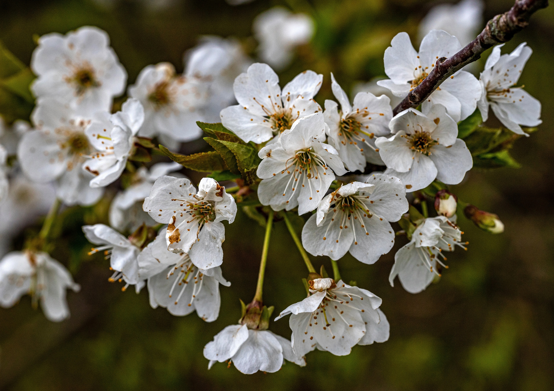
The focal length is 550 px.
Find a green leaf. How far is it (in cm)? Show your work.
Location: (198, 160)
Opposite edges: (160, 151), (226, 166)
Span in pixels = √((226 − 160)² + (166 − 151)²) = 68 px
Actual span ≈ 1.7 cm
Distance from the camera = focal length × actual span ÷ span in pixels = 550 × 1.7 ÷ 68 = 13.8 cm
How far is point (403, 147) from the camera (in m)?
0.138
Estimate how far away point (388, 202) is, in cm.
13.3
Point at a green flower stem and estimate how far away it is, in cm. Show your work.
Location: (263, 258)
Opposite edges: (257, 300), (271, 210)
Span in pixels = √((271 − 257)² + (300 − 210)²) = 91 px
Actual span ≈ 2.3 cm
Distance from the camera = focal length × actual span ÷ span in pixels = 550 × 2.3 ÷ 91 = 13.9 cm
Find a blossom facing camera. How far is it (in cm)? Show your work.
Location: (335, 319)
Opposite edges: (275, 319), (385, 316)
Span in pixels = √((385 − 275)² + (319 − 316)²) = 110 px
Actual span ≈ 2.8 cm
Distance from the camera = focal length × actual span ÷ span in pixels = 550 × 2.8 ÷ 110 = 14.0 cm
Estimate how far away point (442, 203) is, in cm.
13.7
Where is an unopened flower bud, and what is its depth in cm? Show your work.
Location: (484, 219)
Opposite edges: (464, 209), (503, 230)
Span in pixels = √((503 − 464)² + (230 − 209)²) = 44 px
Actual span ≈ 1.2 cm
Distance from the camera = focal length × actual span ÷ span in pixels = 550 × 1.2 ÷ 44 = 15.0 cm
